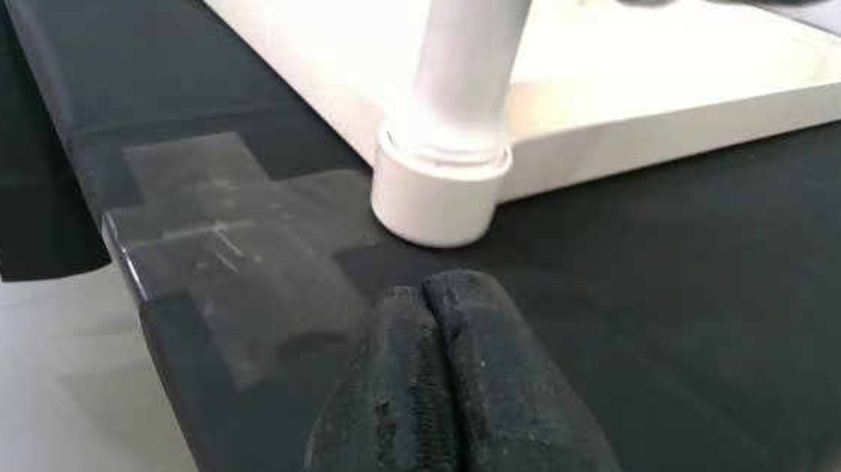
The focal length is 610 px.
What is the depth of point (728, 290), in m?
0.267
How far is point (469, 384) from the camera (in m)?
0.068
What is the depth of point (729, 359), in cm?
23.2
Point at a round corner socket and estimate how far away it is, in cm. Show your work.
Position in the image: (438, 205)
Opposite edges: (374, 179), (496, 202)
Span in the image = √((496 − 374)² + (202 − 179)²) = 124 px
True span ≈ 5.1 cm
Depth = focal length × true span / span in the image = 610 × 5.1 / 124 = 25.1 cm
